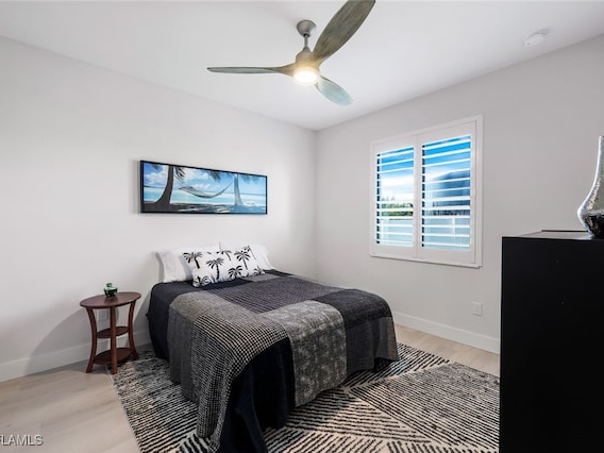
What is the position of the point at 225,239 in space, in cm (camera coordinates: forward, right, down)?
(356, -91, 16)

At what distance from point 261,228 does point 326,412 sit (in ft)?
7.92

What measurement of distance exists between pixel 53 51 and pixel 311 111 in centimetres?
249

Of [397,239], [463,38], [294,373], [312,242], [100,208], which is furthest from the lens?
[312,242]

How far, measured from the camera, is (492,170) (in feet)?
8.91

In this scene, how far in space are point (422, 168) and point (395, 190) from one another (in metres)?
0.41

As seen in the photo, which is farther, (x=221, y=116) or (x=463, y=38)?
(x=221, y=116)

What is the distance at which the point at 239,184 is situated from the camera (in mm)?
3650

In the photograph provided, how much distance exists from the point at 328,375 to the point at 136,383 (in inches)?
57.8

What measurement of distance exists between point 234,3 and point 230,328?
2.05 metres

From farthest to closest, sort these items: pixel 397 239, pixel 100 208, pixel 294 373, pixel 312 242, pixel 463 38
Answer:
pixel 312 242
pixel 397 239
pixel 100 208
pixel 463 38
pixel 294 373

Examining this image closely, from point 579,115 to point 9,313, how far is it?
4.71 meters

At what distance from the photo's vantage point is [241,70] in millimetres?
2068

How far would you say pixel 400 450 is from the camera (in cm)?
159

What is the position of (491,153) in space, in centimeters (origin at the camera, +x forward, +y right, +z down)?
(272, 178, -68)

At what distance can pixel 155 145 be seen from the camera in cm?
304

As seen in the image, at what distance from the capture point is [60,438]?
171cm

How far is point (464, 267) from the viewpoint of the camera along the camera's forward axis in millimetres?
2893

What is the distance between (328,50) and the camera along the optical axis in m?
1.82

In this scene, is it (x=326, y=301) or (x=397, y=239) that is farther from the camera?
(x=397, y=239)

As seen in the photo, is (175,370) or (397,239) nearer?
(175,370)

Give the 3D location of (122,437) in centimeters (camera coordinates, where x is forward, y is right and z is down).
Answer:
(171, -102, 121)

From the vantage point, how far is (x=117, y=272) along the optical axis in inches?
111
